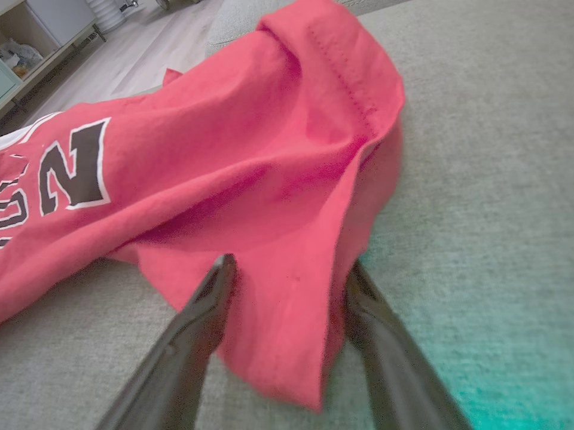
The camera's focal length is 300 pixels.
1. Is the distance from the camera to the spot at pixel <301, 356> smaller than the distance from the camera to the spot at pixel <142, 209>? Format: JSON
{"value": true}
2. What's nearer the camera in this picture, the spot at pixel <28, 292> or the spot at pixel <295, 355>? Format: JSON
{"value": "spot at pixel <295, 355>"}
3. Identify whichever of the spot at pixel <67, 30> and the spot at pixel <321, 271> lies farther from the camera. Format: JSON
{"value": "spot at pixel <67, 30>"}
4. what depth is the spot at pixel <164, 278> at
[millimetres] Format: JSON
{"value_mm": 106}
